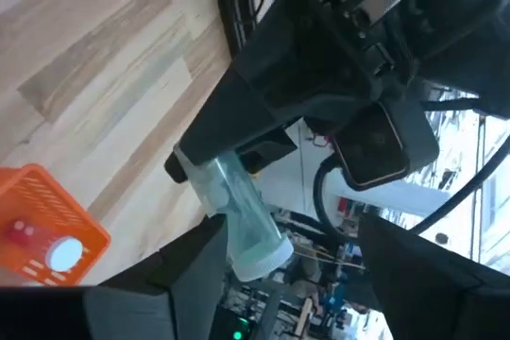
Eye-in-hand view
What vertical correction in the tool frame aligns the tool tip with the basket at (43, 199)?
Down: 5.1 centimeters.
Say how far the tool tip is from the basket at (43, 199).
23.3 centimeters.
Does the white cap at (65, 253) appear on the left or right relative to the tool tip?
Left.
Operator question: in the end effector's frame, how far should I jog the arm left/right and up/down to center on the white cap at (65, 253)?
Left: 16.7 centimeters, down: 8.7 centimeters.
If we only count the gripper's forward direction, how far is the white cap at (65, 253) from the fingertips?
10.5 centimeters.
